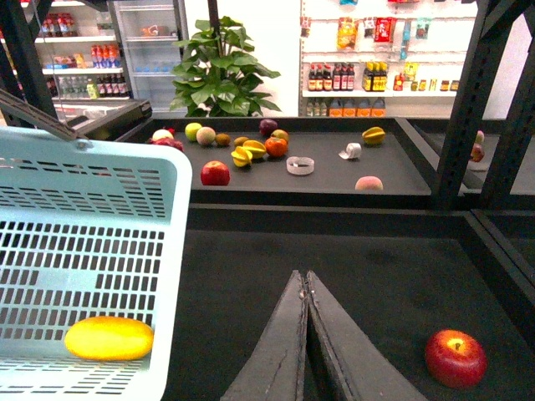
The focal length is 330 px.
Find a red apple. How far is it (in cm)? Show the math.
Location: (455, 357)
Edges: (443, 383), (468, 334)
Size in the image = √((468 − 443)² + (383 − 334)²) = 55 px
True size ≈ 8.5 cm
Distance = focal length × true size / size in the image = 330 × 8.5 / 55 = 51.0 cm
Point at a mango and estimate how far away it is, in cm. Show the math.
Location: (108, 339)
Edges: (107, 360), (110, 316)
Size in the image = √((110 − 107)² + (360 − 316)²) = 44 px
True size ≈ 5.6 cm
Distance = focal length × true size / size in the image = 330 × 5.6 / 44 = 42.0 cm
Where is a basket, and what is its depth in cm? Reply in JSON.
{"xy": [92, 251], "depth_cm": 52.7}
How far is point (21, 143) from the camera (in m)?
0.377
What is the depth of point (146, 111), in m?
1.568
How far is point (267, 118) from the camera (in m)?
1.574
